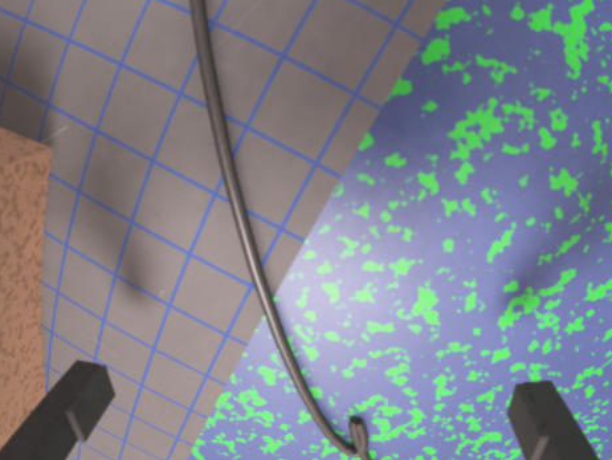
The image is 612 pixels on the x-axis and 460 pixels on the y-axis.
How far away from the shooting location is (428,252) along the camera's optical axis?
11.4cm

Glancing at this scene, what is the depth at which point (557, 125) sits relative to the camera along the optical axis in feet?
0.318

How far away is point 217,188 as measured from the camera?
11.4cm

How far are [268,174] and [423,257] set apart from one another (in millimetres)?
48

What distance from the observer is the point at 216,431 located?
148 mm

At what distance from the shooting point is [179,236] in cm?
12.0

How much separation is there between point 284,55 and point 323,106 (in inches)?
0.65

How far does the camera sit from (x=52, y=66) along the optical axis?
0.106 metres

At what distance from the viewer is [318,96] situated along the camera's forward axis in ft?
0.336

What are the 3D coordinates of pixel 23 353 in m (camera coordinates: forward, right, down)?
(0.128, -0.104, 0.043)

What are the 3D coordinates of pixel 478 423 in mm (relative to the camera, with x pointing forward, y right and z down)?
(135, 62, 70)

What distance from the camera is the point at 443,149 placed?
10.3 cm

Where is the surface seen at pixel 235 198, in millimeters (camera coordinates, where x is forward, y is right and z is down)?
(110, -18, -8)

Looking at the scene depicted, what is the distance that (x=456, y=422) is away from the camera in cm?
13.5
